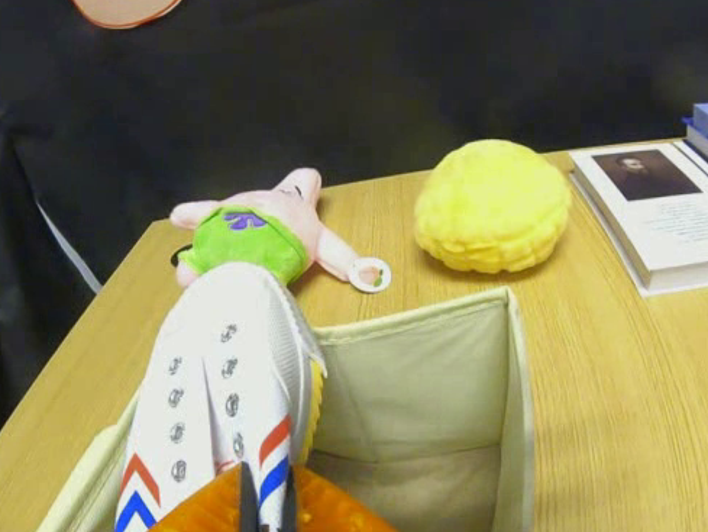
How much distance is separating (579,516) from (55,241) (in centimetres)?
106.8

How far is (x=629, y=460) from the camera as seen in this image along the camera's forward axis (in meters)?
0.26

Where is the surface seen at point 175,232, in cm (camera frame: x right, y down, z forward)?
(-29.9, -6.6, 76.0)

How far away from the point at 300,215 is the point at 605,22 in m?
0.61

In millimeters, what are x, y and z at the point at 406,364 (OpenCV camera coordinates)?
(27, 55, 230)

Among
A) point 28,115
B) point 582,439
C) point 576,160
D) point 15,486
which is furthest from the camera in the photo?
point 28,115

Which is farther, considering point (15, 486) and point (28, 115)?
point (28, 115)

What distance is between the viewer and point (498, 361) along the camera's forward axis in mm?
227

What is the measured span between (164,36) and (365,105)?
1.200 ft

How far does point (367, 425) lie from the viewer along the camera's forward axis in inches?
10.63

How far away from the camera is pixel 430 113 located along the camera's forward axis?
2.408ft

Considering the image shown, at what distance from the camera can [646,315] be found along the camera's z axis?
1.212ft

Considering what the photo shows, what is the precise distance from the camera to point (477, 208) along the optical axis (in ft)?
1.37

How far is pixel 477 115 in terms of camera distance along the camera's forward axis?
72.5 cm

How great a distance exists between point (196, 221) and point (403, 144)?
16.21 inches

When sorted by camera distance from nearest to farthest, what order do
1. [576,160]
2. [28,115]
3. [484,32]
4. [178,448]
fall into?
[178,448], [576,160], [484,32], [28,115]

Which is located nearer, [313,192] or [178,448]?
[178,448]

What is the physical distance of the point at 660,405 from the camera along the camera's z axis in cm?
28.9

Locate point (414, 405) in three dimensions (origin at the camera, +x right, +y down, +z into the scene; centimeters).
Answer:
(3.6, 8.8, 25.4)

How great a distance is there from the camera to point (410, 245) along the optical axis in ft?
1.82

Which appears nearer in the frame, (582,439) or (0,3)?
(582,439)

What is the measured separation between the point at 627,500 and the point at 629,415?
7.8 centimetres

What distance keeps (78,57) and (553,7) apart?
2.696 ft
